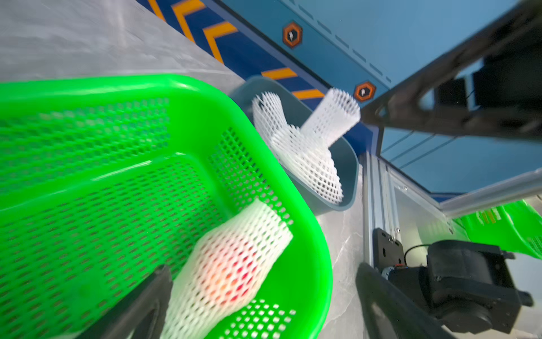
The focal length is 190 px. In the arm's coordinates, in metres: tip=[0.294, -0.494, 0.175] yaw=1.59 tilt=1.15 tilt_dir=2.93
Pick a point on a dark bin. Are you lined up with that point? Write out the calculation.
Dark bin: pixel (257, 85)
Where the gripper would land, going straight down: (219, 289)
Gap right in the picture: about 0.027 m
Gap up in the picture: about 0.293 m
Picture right, in the arm's axes = (cos(yaw), sin(yaw)) = (cos(1.59), sin(1.59)) = (-0.019, 1.000)
Picture up, in the arm's axes = (-sin(yaw), cos(yaw)) = (-1.000, -0.019)
Move = gap right * picture right + gap up * picture up = 0.027 * (-0.019, 1.000) + 0.293 * (-1.000, -0.019) = (-0.294, 0.021) m
New position = tip + move = (0.294, -0.494) + (-0.294, 0.021) = (0.000, -0.473) m
Length of the move = sqrt((-0.294)^2 + 0.021^2) = 0.295 m
Lined up (within 0.02 m)? 0.295 >= 0.02, so no
